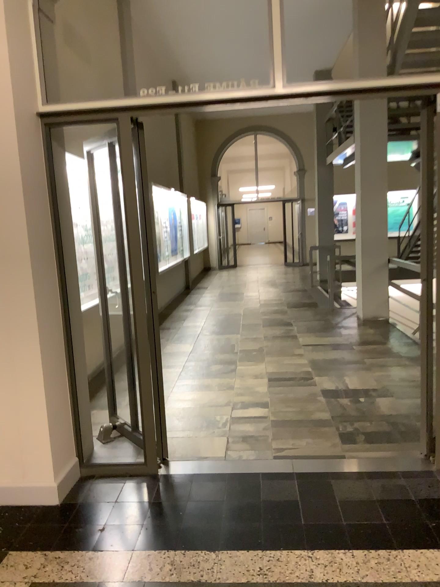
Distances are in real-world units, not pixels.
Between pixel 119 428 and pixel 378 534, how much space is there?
192 centimetres

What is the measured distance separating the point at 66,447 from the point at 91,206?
158 cm

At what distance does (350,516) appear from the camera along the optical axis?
2420 millimetres

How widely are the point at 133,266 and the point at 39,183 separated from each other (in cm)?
68

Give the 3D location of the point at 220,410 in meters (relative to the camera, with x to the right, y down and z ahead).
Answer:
(0.01, 0.99, 3.91)

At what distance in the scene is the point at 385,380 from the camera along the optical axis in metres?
4.30

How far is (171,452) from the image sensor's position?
10.6 ft

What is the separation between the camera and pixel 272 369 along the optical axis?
484 centimetres

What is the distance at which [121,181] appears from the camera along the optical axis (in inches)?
107

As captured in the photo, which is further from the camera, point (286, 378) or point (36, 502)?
point (286, 378)

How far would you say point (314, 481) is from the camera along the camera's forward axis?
9.02 ft

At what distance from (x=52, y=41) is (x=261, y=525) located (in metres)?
2.80

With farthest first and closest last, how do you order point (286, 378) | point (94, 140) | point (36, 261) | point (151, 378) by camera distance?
1. point (286, 378)
2. point (94, 140)
3. point (151, 378)
4. point (36, 261)

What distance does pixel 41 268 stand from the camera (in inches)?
105

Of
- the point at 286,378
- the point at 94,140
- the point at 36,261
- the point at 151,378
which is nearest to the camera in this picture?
the point at 36,261

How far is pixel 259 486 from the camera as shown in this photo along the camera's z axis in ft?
8.97

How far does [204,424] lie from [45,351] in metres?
1.46

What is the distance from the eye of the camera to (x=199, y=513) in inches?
98.7

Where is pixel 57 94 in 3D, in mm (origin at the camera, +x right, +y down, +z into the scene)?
(-912, -1088, 2748)

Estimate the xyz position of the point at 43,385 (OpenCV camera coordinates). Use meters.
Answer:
(-0.94, 0.53, 2.62)

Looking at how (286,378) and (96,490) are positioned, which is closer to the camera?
(96,490)

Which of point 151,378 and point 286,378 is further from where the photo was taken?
point 286,378

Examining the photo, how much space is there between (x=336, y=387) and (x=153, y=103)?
2808mm
